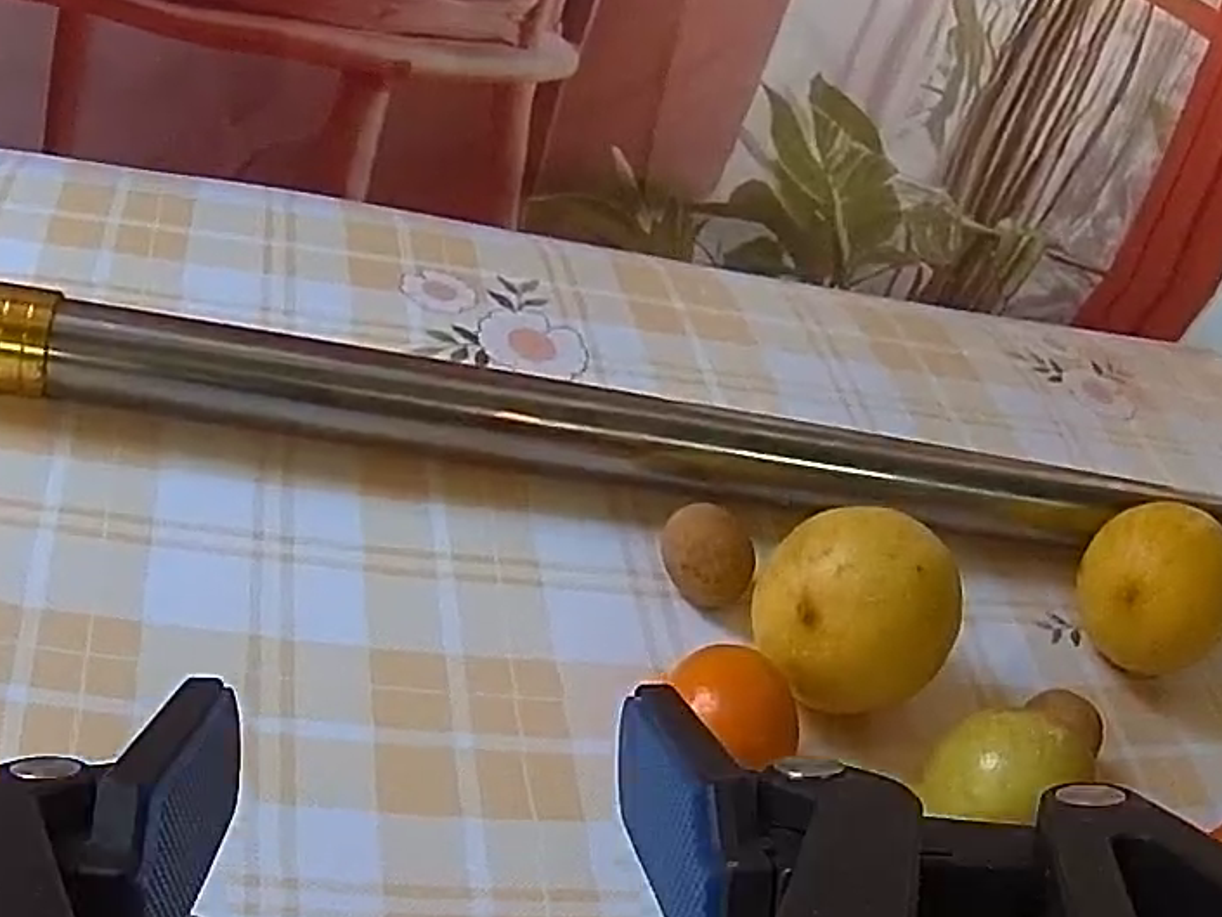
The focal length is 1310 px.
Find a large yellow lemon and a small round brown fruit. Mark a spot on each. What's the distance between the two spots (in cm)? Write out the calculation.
Large yellow lemon: pixel (855, 595), depth ≈ 30.7 cm
Small round brown fruit: pixel (709, 557), depth ≈ 35.3 cm
Difference in the image plane ≈ 2.8 cm
Depth difference = 35.3 - 30.7 = 4.6 cm
Straight-line distance = √(difference in the image plane² + depth difference²) = √(2.8² + 4.6²) = 5.4 cm
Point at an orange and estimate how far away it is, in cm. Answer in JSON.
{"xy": [728, 682], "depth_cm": 29.7}
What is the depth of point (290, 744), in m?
0.294
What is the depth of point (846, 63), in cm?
74.7
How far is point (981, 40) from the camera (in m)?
0.726
